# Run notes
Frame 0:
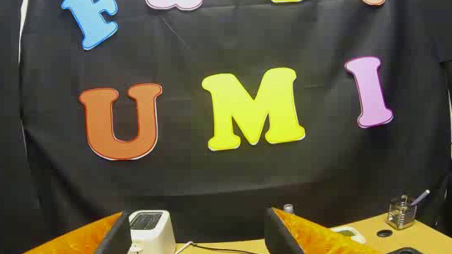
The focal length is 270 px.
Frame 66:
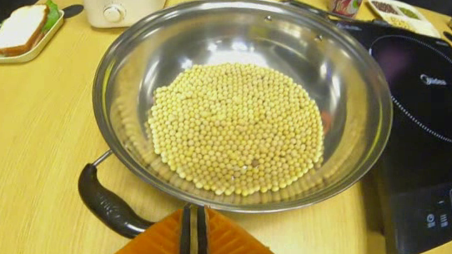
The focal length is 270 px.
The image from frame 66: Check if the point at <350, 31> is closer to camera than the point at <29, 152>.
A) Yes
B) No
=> B)
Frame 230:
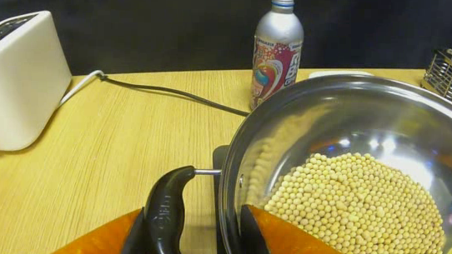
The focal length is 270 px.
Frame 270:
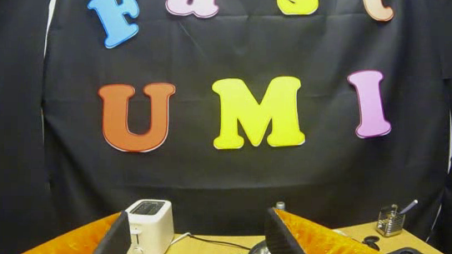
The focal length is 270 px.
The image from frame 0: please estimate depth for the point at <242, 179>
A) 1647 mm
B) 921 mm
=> B)
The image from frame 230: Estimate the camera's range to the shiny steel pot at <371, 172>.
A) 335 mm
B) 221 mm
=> B)
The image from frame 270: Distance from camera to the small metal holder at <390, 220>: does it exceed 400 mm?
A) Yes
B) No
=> A)
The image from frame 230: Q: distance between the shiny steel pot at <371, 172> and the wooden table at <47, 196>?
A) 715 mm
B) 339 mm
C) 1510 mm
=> B)
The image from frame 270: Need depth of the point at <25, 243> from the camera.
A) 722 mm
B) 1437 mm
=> A)
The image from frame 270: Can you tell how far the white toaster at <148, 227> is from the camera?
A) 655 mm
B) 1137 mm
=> A)
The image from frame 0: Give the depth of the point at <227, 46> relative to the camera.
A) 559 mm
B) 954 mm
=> B)
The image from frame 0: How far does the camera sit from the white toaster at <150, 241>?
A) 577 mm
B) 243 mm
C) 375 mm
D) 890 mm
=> A)
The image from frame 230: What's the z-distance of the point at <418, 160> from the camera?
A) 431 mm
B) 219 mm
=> B)
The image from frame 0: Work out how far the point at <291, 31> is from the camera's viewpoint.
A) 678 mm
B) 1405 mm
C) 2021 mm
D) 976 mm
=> D)
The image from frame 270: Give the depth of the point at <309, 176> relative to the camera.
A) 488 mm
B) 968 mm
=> B)
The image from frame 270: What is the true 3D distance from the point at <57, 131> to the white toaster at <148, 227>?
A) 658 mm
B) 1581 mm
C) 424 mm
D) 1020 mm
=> A)
